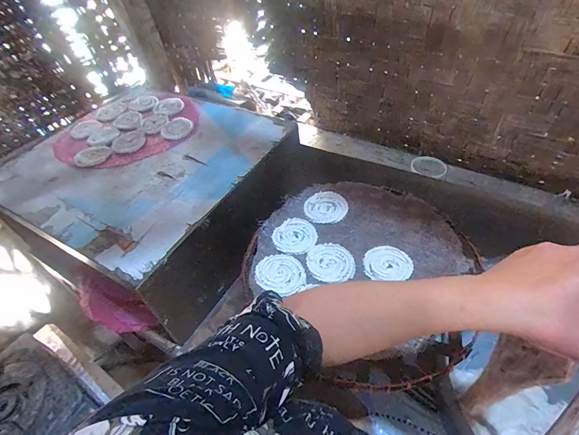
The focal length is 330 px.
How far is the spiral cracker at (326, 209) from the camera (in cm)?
65.1
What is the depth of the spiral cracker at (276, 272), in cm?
55.6
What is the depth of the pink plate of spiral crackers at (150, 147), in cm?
87.9
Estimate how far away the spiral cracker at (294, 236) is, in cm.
61.0
